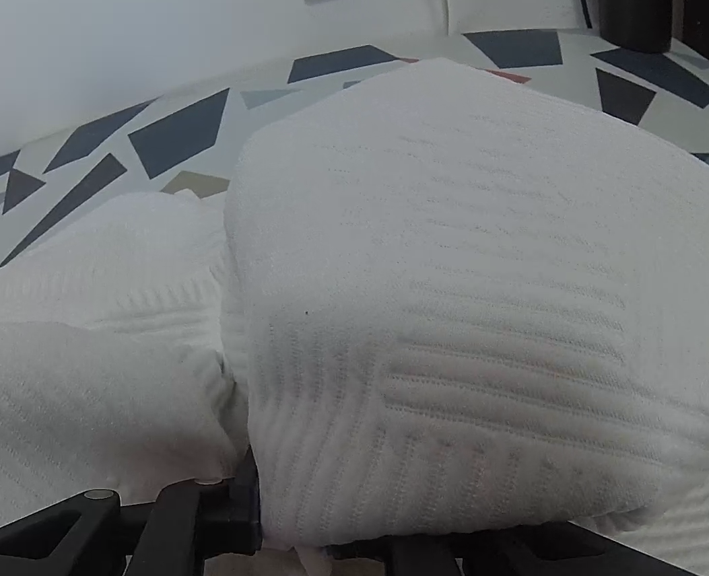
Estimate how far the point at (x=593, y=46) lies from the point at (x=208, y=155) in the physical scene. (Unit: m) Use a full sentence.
Taking depth into account, the point at (x=208, y=155) and the point at (x=593, y=46) are 0.396 metres apart.

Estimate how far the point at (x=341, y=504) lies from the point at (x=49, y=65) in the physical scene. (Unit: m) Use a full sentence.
Taking depth into account, the point at (x=49, y=65) and the point at (x=341, y=504) are 0.630 metres apart.

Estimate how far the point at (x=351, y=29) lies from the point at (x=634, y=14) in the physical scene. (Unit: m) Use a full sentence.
Taking depth into account, the point at (x=634, y=14) and the point at (x=351, y=29) are 0.306 metres apart.

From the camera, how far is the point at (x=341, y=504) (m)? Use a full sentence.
Along the camera's viewing axis, the point at (x=341, y=504) is 0.074 metres out.

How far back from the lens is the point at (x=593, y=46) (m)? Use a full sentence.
The camera sees the point at (x=593, y=46) at a depth of 0.437 metres.

